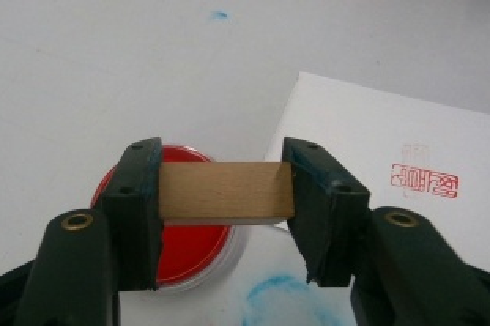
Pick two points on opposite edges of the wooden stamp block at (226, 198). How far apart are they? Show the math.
Physical size ~ 1.8 cm
Endpoints: (226, 163), (226, 224)
Apparent size = 224 - 163 = 61 px
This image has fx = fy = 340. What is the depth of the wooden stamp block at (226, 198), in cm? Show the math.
Distance from the camera = focal length * physical size / apparent size = 340 * 1.8 / 61 = 10.0 cm
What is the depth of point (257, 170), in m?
0.102
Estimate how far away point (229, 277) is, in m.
0.173
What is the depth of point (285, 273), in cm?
17.0
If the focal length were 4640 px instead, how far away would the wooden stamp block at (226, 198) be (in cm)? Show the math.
Distance from the camera = focal length * physical size / apparent size = 4640 * 1.8 / 61 = 136.9 cm
